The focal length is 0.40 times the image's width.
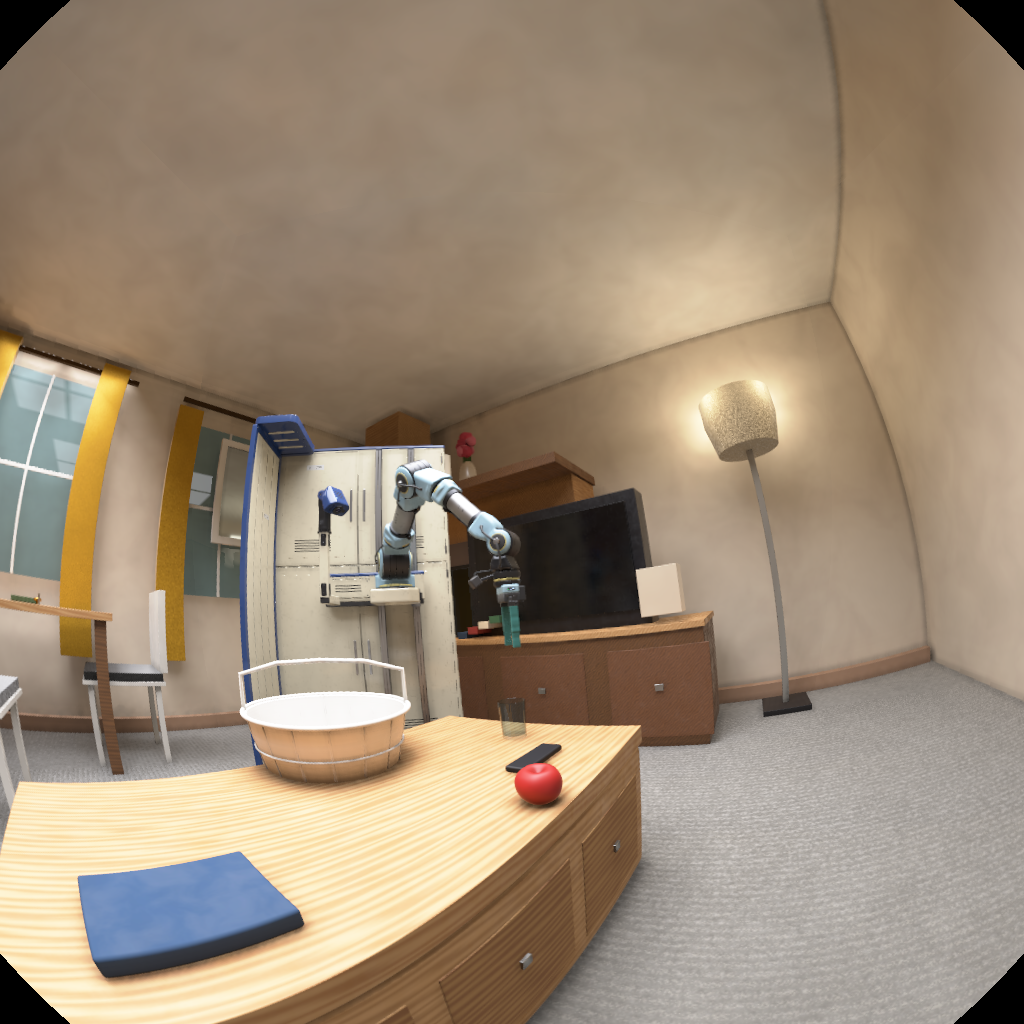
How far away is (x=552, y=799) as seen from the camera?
51.0cm

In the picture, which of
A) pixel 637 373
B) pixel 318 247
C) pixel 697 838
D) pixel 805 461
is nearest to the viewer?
pixel 697 838

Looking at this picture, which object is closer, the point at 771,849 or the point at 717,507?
the point at 771,849

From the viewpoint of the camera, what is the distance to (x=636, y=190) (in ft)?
4.522

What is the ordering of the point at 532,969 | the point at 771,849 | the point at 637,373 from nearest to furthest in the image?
the point at 532,969, the point at 771,849, the point at 637,373

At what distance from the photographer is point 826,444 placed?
194.1cm

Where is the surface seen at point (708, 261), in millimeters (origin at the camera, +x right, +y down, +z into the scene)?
(1096, -1397, 1791)

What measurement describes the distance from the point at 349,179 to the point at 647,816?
2580 millimetres

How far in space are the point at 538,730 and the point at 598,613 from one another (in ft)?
3.815

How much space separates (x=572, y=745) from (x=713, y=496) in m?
1.984

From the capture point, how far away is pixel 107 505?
1.666 m

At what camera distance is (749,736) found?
140.0cm

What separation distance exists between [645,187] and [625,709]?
7.865 ft

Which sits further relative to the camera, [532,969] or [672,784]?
[672,784]

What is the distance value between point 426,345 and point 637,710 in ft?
7.927

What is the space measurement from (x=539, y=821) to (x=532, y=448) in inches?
109.78

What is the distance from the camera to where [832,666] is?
5.668 ft

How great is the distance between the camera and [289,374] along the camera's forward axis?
2476 millimetres

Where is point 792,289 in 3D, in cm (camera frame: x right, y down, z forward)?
(180.7, -143.3, 191.2)

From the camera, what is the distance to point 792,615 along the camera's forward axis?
6.328ft

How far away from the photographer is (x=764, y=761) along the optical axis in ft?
3.665

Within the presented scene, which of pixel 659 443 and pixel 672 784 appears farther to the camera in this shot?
pixel 659 443

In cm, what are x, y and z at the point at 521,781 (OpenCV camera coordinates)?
(1.4, 40.6, 52.2)
